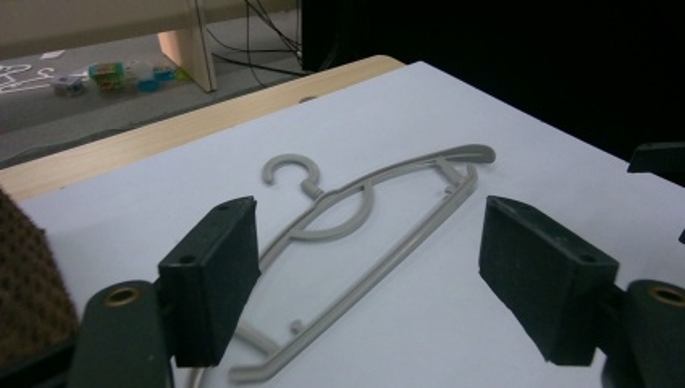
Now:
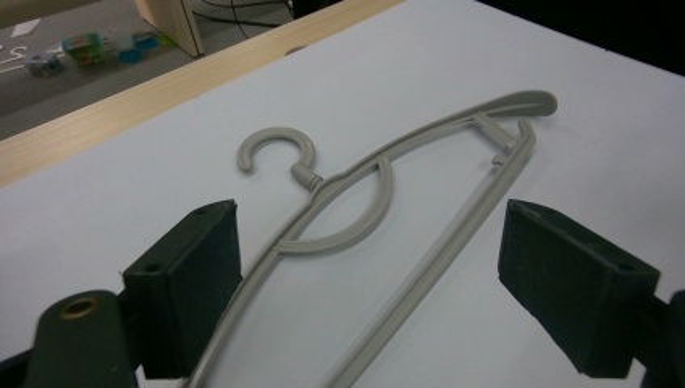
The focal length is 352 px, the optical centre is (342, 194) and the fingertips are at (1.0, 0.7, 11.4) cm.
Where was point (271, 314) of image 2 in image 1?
[282, 276]
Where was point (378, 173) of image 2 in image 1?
[363, 192]
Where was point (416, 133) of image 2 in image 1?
[393, 166]
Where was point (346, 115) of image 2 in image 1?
[343, 150]
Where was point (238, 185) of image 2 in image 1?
[260, 192]
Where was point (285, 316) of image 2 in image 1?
[292, 278]
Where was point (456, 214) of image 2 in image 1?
[416, 223]
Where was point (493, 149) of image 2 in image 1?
[446, 182]
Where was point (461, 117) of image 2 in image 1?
[426, 158]
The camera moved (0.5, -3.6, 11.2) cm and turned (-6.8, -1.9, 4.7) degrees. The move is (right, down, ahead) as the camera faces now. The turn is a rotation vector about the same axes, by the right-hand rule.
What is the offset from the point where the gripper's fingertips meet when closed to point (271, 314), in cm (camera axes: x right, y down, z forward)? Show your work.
Same point in image 1: (282, 276)
Lens distortion: small
Without the rotation = (282, 276) rotated by (6.8, 1.9, -4.7) degrees = (300, 237)
Parallax in y = 237 - 314 = -77 px
Pixels from centre = 237 - 194 = 43 px
Depth = (focal length * move down - pixels from centre * move ahead) / parallax = (352 * (-3.6) - 43 * 11.2) / (-77) = (-1267.2 - 481.6) / (-77) = -1748.8 / (-77) = 22.7 cm
Right of the camera = (x - centre x) * depth / focal length = (271 - 342) * 22.7 / 352 = -4.6 cm
Down from the camera = (y - centre y) * depth / focal length = (314 - 194) * 22.7 / 352 = 7.7 cm
From the fingertips = (right, down, depth) - fingertips = (-4.6, 7.7, 22.7) - (1.0, 0.7, 11.4) = (-5.6, 7.0, 11.3) cm
Between the fingers? no
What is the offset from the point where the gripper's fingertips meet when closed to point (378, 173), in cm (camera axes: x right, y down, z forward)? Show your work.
Same point in image 1: (363, 192)
Lens distortion: small
Without the rotation = (363, 192) rotated by (6.8, 1.9, -4.7) degrees = (373, 148)
Parallax in y = 148 - 173 = -25 px
Pixels from centre = 148 - 194 = -46 px
Depth = (focal length * move down - pixels from centre * move ahead) / parallax = (352 * (-3.6) - (-46) * 11.2) / (-25) = (-1267.2 - (-515.2)) / (-25) = -752 / (-25) = 30.1 cm
Right of the camera = (x - centre x) * depth / focal length = (378 - 342) * 30.1 / 352 = 3.1 cm
Down from the camera = (y - centre y) * depth / focal length = (173 - 194) * 30.1 / 352 = -1.8 cm
From the fingertips = (right, down, depth) - fingertips = (3.1, -1.8, 30.1) - (1.0, 0.7, 11.4) = (2.1, -2.5, 18.7) cm
Between the fingers? no
